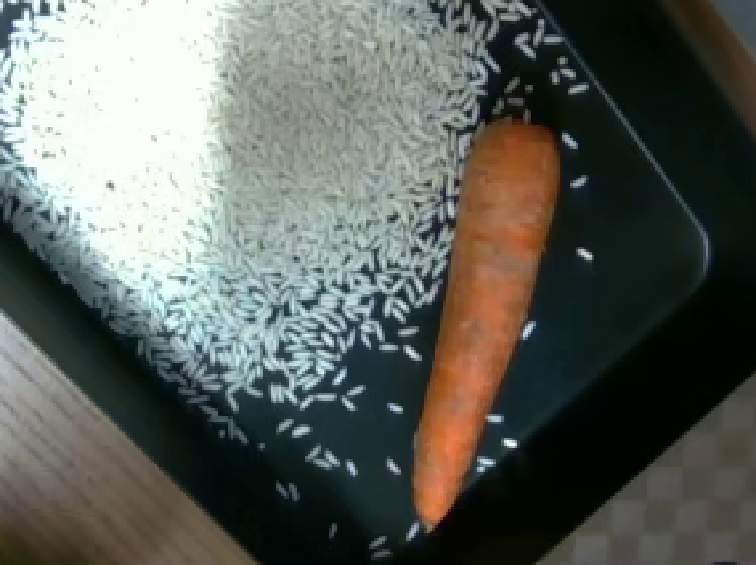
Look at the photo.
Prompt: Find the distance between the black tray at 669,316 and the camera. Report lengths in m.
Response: Maybe 0.291 m.

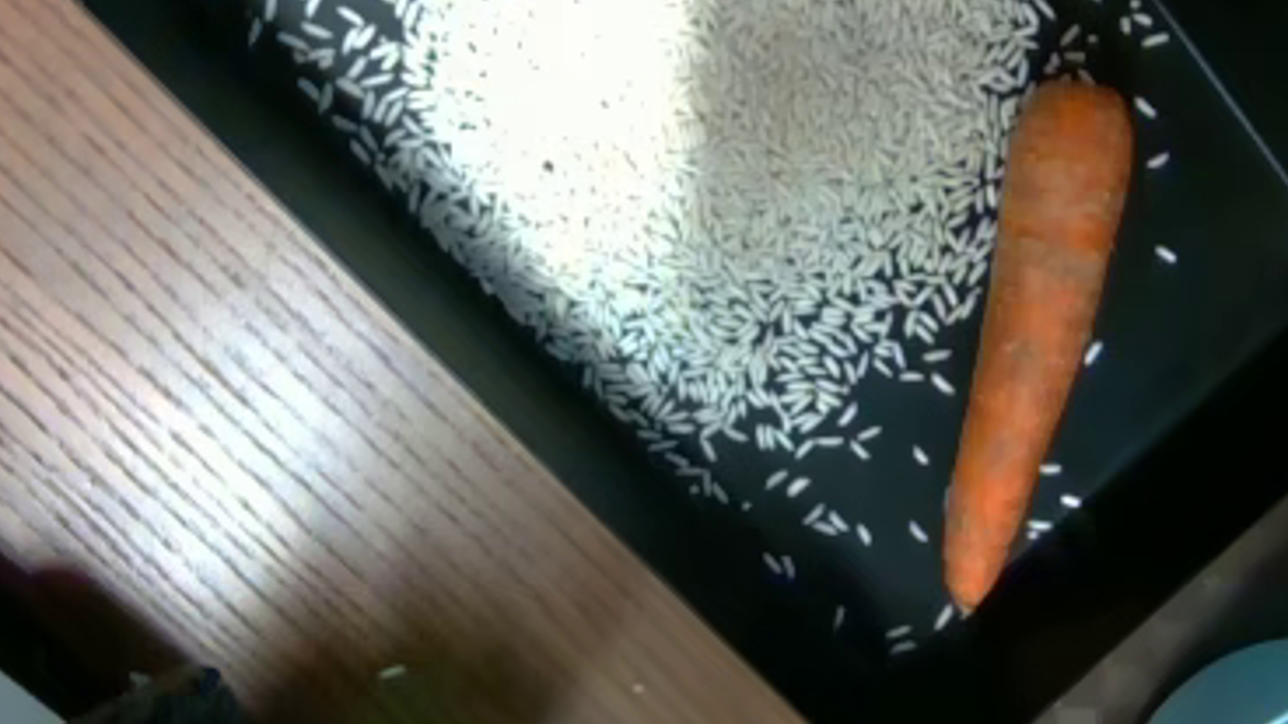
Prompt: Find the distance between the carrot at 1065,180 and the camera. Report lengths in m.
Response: Maybe 0.252 m.

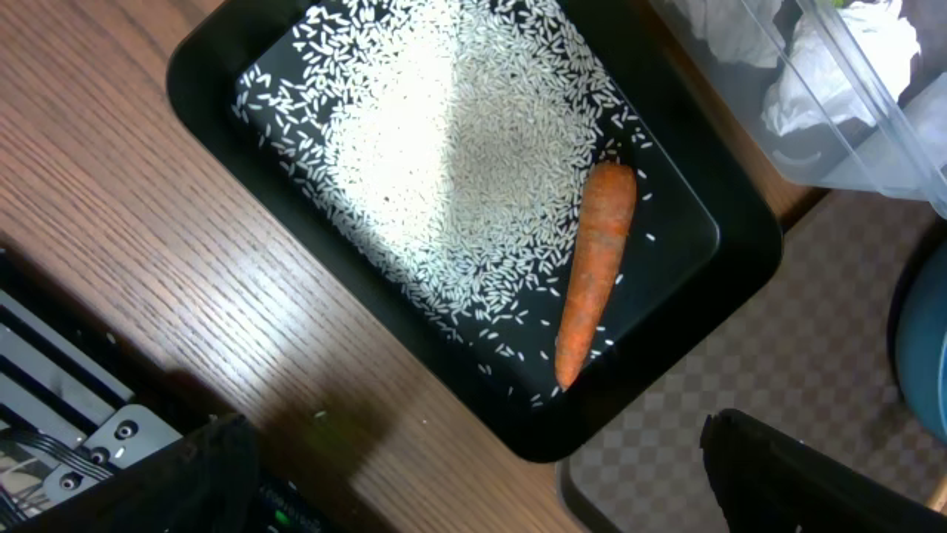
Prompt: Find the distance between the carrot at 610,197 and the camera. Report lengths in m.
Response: Maybe 0.249 m.

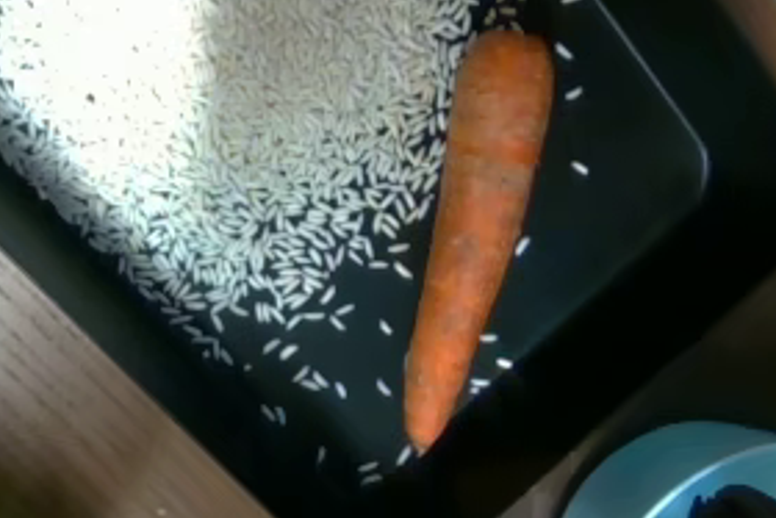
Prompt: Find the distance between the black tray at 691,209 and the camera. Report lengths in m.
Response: Maybe 0.295 m.

